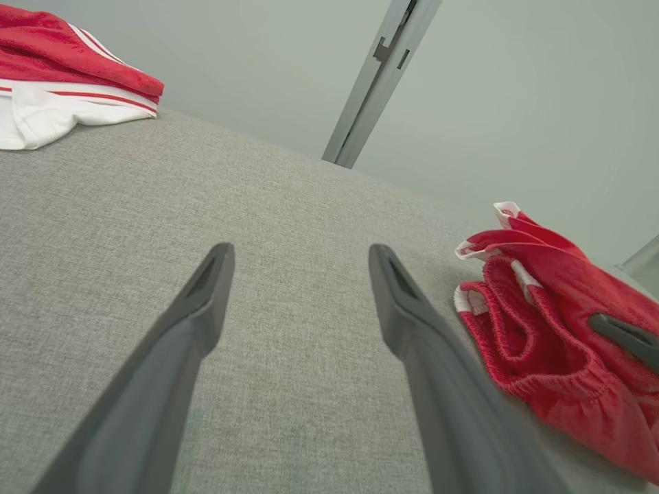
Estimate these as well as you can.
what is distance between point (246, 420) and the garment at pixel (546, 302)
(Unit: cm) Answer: 19.8 cm
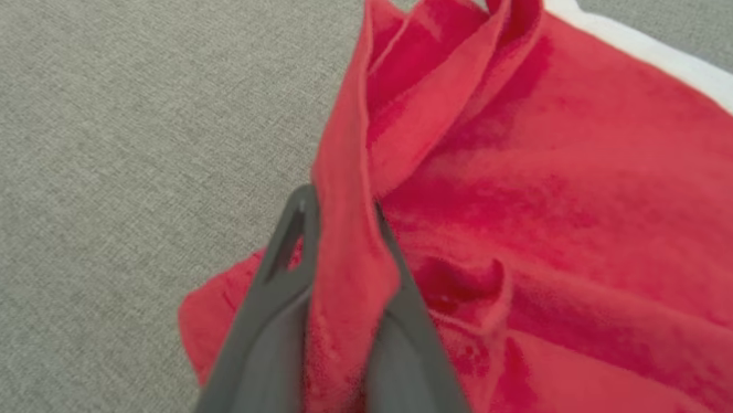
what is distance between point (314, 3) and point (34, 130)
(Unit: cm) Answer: 13.8 cm
